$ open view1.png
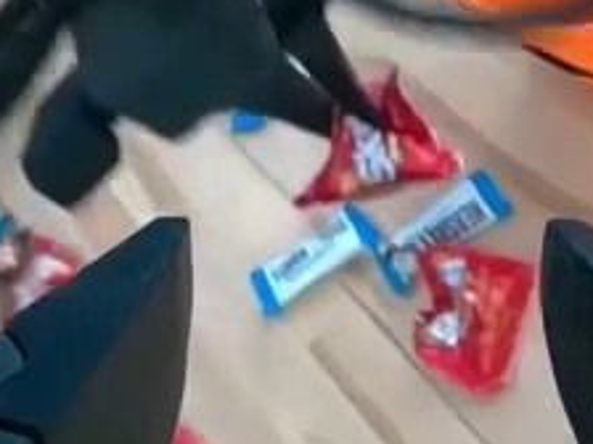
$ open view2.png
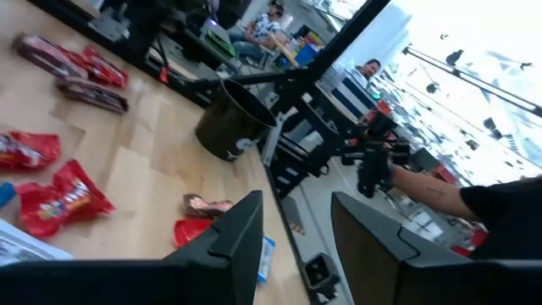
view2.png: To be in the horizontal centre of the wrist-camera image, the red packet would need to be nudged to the right.
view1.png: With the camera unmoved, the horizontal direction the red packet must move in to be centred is left.
